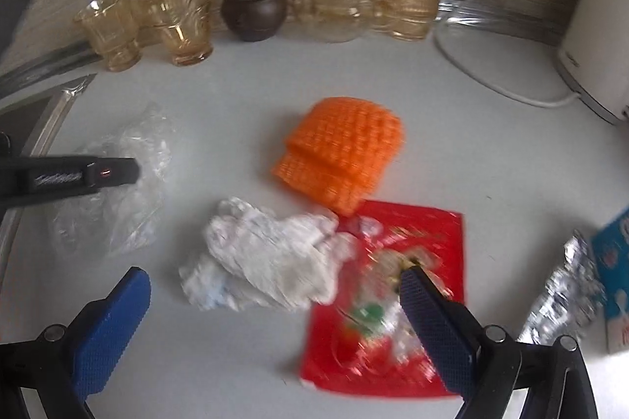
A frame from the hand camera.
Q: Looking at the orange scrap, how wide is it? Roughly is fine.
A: 6cm.
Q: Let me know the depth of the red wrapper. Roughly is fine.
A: 14cm.
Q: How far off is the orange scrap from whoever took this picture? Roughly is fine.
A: 18cm.
